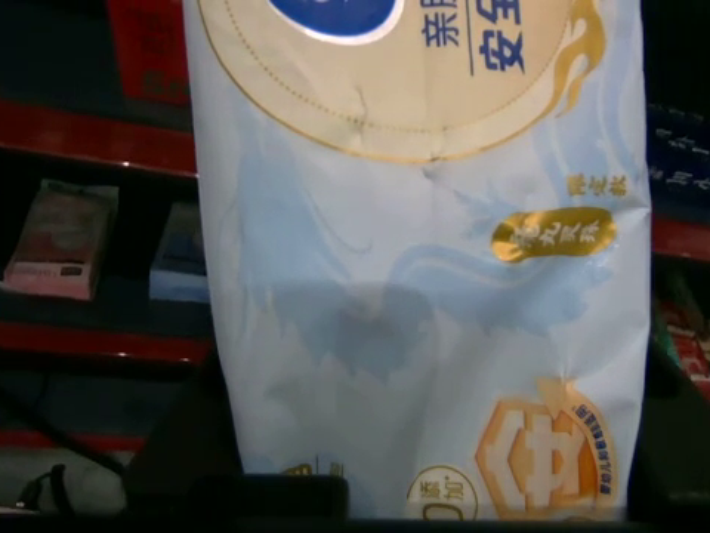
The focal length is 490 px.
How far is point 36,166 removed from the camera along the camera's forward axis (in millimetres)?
834

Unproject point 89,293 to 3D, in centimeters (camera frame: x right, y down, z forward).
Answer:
(-38.9, 4.1, 72.9)

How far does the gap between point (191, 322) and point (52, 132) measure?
1.332 feet

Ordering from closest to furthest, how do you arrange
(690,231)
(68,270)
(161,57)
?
(161,57) < (690,231) < (68,270)

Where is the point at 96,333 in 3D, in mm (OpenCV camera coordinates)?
(-381, 100, 735)

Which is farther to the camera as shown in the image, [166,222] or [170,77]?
[166,222]

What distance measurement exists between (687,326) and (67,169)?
1.25m

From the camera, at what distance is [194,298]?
77.0 cm

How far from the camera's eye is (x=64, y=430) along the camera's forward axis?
101.9cm

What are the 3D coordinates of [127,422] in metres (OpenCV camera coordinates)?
(-0.478, 0.330, 1.044)

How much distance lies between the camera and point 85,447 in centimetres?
102.8

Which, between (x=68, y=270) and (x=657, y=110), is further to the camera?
(x=68, y=270)

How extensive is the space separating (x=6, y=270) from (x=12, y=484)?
1.961ft

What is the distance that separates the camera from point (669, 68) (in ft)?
1.93

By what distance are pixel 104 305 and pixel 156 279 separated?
0.280ft

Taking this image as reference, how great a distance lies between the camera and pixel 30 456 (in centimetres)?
107.0

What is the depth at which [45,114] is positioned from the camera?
1.326ft

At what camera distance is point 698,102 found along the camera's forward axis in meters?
0.61

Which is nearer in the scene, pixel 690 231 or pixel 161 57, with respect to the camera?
pixel 161 57

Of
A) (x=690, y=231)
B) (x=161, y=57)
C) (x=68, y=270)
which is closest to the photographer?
(x=161, y=57)

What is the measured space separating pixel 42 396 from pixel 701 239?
119.7 centimetres

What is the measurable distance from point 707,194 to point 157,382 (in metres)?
1.06

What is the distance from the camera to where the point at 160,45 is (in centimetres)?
39.2
